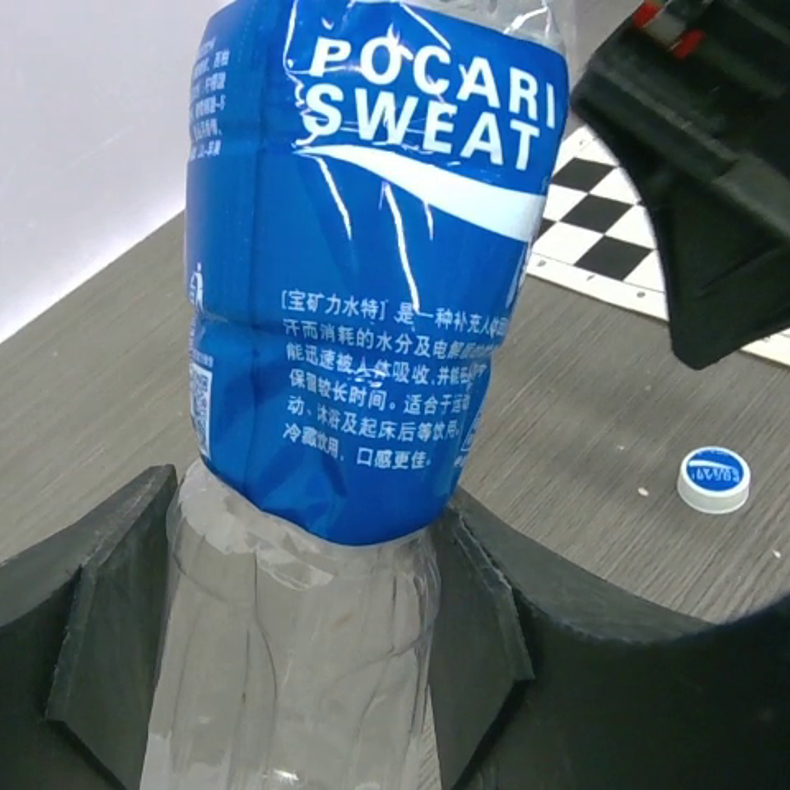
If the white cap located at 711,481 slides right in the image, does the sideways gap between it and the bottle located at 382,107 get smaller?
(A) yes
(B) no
(B) no
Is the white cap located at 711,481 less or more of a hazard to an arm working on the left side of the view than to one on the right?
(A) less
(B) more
(A) less
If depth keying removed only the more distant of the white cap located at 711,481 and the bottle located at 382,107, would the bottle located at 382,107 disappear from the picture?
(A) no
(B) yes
(A) no
